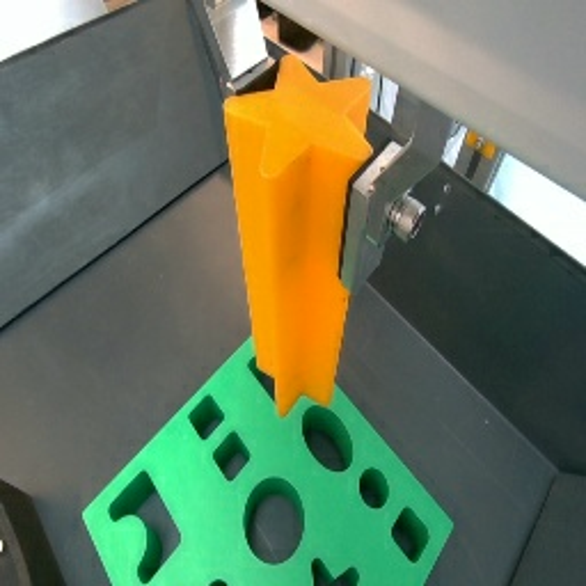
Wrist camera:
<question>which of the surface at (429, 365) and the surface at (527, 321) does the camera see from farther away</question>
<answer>surface at (429, 365)</answer>
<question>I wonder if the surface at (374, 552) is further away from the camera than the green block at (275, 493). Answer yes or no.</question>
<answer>No</answer>
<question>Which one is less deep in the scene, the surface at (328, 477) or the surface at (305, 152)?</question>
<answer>surface at (305, 152)</answer>
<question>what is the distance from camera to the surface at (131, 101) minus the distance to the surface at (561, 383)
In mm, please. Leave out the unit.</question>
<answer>150</answer>
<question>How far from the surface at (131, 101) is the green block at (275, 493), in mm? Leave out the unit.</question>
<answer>422</answer>
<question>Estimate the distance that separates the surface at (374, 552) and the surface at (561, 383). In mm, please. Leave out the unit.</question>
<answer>217</answer>
